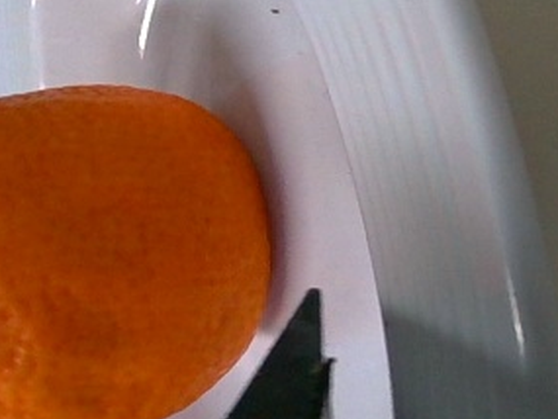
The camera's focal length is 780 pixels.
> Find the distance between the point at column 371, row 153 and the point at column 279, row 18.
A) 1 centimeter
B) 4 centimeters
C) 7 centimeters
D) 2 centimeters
C) 7 centimeters
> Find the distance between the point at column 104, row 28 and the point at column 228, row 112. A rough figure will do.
5 centimeters.
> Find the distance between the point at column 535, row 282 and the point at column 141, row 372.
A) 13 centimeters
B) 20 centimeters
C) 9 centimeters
C) 9 centimeters
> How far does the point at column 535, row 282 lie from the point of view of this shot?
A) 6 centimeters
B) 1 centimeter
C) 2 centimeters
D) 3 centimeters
A) 6 centimeters
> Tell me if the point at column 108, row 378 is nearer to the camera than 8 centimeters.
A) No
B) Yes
A) No
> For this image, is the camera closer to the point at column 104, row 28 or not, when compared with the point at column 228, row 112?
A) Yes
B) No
B) No
